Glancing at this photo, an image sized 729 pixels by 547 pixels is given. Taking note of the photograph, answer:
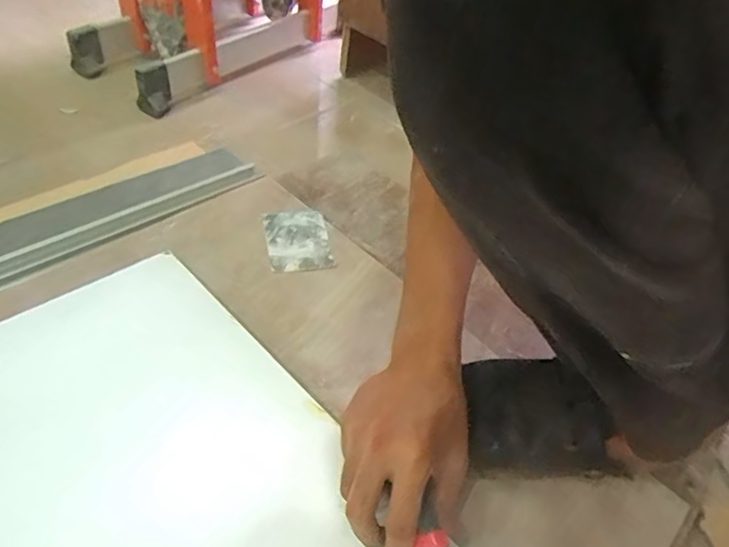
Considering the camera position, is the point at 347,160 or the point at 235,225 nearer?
the point at 235,225

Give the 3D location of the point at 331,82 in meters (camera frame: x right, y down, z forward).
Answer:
(-0.070, -0.405, 1.141)

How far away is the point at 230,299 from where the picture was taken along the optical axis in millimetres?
576

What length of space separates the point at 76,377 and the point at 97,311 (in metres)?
0.07

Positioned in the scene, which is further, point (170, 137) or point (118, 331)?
point (170, 137)

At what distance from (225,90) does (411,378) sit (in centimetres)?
81.2

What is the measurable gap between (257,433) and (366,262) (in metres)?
0.25

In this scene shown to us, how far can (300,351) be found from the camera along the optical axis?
1.802 feet

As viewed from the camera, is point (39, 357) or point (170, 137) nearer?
point (39, 357)

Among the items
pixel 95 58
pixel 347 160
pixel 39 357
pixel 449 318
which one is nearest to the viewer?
pixel 449 318

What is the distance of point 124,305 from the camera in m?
0.54

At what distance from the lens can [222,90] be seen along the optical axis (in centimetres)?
102.5

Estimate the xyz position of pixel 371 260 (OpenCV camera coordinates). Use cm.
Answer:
(0.8, -1.5, 65.1)

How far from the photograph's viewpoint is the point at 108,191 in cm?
76.8

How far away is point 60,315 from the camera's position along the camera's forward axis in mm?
513

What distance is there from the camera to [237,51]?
1068 mm

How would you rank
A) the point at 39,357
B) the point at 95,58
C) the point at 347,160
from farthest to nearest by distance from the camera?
the point at 95,58
the point at 347,160
the point at 39,357

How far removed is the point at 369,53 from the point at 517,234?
3.281 feet

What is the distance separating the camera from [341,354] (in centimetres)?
55.3

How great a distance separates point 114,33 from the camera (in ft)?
3.51

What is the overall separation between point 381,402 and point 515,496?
0.16 m

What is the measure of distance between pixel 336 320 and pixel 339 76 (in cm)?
74.6

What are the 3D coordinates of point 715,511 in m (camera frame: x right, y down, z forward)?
(0.316, 0.215, 0.493)
